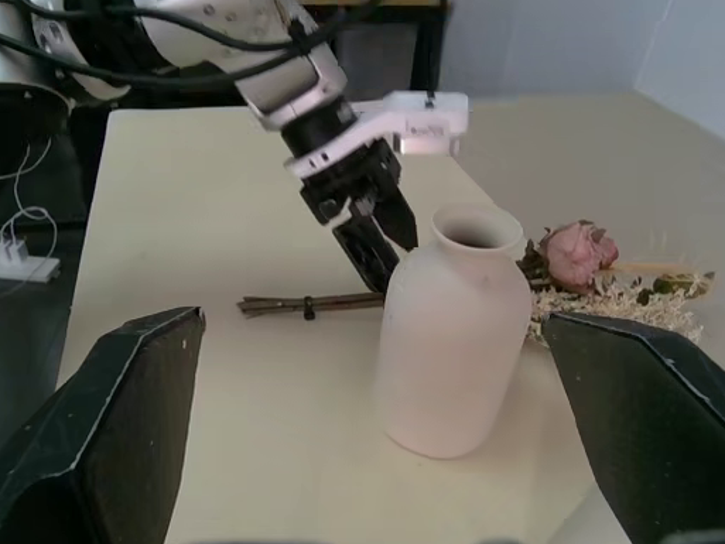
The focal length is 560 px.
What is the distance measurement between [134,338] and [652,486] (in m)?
0.072

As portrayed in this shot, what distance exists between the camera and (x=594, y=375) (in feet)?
0.297

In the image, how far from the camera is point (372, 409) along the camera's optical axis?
0.359m

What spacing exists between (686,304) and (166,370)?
50.0 cm

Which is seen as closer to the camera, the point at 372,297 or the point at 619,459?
the point at 619,459

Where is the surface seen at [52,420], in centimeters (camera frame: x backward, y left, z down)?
(-6.0, 3.5, 1.7)

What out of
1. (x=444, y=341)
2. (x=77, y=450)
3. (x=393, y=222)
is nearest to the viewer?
(x=77, y=450)

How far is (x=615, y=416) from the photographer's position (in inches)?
3.29

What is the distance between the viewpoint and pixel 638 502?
78mm

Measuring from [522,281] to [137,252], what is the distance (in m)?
0.338

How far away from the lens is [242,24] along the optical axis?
305 millimetres

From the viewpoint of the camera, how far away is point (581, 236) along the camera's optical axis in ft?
1.310

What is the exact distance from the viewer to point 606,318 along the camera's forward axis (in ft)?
0.313

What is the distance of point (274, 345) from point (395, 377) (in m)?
0.111

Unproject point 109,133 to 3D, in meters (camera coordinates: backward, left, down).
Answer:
(-0.665, 0.310, -0.170)

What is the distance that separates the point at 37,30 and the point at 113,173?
0.288 metres

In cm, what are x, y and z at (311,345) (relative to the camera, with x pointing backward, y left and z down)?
(-40.0, 3.7, 5.3)

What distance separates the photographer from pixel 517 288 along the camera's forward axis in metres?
0.283

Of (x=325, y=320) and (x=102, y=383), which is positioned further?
(x=325, y=320)

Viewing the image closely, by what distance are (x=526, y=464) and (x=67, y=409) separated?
1.058 ft

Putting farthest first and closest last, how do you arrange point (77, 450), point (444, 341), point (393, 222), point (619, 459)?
point (393, 222), point (444, 341), point (619, 459), point (77, 450)

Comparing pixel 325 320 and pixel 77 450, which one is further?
pixel 325 320

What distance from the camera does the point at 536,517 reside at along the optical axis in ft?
1.023
